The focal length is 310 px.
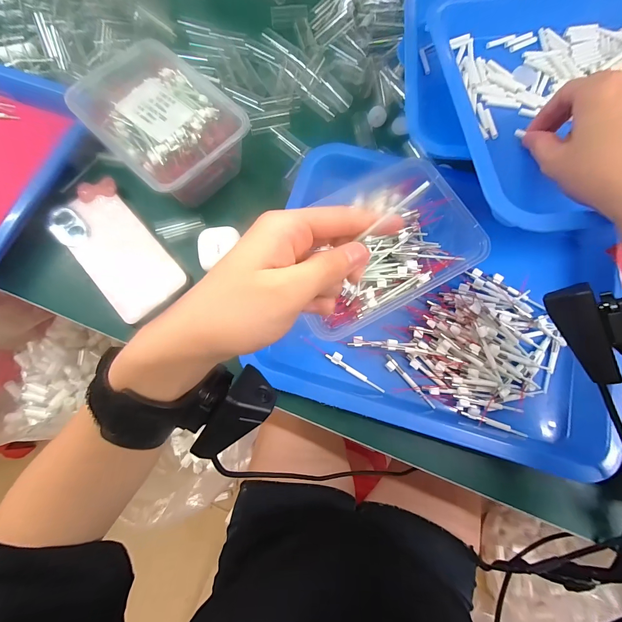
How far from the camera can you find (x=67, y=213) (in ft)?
1.09

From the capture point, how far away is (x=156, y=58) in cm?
32.4

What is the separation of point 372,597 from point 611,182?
0.46 meters

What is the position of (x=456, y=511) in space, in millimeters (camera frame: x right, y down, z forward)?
(216, 297, 453)

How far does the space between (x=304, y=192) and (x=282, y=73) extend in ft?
0.60

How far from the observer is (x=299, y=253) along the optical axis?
0.517ft

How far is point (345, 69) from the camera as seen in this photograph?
37.7 centimetres

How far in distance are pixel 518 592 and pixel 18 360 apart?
1.30m

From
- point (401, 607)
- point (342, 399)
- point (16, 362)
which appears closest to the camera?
point (342, 399)

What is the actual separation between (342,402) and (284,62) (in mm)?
409

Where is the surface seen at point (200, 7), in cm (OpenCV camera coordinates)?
(-15.3, -42.0, 42.3)

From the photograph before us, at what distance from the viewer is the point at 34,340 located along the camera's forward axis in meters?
0.74

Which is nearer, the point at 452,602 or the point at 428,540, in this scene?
the point at 452,602

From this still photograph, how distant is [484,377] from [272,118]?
14.63 inches

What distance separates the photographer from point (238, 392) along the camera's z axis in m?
0.18

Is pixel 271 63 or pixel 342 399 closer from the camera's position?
pixel 342 399

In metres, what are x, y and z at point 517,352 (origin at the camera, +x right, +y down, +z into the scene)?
(0.193, 0.038, 0.285)

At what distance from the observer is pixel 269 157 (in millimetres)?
361

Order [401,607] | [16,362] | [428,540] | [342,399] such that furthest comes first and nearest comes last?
[16,362] > [428,540] > [401,607] > [342,399]

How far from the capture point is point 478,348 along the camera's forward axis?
0.28 m

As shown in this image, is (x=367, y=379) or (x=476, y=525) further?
(x=476, y=525)

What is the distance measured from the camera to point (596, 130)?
0.641 ft

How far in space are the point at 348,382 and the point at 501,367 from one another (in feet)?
0.46
